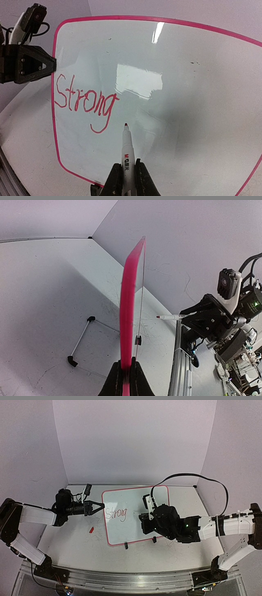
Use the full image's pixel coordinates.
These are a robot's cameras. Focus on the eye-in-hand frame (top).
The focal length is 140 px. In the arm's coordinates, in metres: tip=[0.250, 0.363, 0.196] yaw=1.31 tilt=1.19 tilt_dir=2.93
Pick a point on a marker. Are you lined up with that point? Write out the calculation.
Marker: at (127, 155)
Going straight down, the gripper lands at: (131, 167)
Offset right in the picture ≈ -0.002 m
Offset up in the picture ≈ 0.008 m
Picture right, in the arm's axes = (cos(yaw), sin(yaw)) = (cos(1.31), sin(1.31)) = (0.258, 0.966)
Picture up, in the arm's axes = (-sin(yaw), cos(yaw)) = (-0.966, 0.258)
Move = offset right × picture right + offset up × picture up = -0.002 × (0.258, 0.966) + 0.008 × (-0.966, 0.258) = (-0.008, 0.000) m
New position = tip + move = (0.250, 0.363) + (-0.008, 0.000) = (0.242, 0.363) m
Length of the move = √((-0.008)² + 0.000²) = 0.008 m
Lined up (within 0.02 m)? 0.008 < 0.02, so yes
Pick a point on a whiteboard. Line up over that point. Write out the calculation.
Whiteboard: at (184, 102)
Going straight down, the gripper lands at: (131, 167)
Offset right in the picture ≈ 0.062 m
Offset up in the picture ≈ 0.078 m
Picture right, in the arm's axes = (cos(yaw), sin(yaw)) = (cos(1.31), sin(1.31)) = (0.258, 0.966)
Picture up, in the arm's axes = (-sin(yaw), cos(yaw)) = (-0.966, 0.258)
Move = offset right × picture right + offset up × picture up = 0.062 × (0.258, 0.966) + 0.078 × (-0.966, 0.258) = (-0.059, 0.080) m
New position = tip + move = (0.250, 0.363) + (-0.059, 0.080) = (0.191, 0.443) m
Length of the move = √((-0.059)² + 0.080²) = 0.099 m
Lined up before the move (within 0.02 m)? 0.099 ≥ 0.02, so no
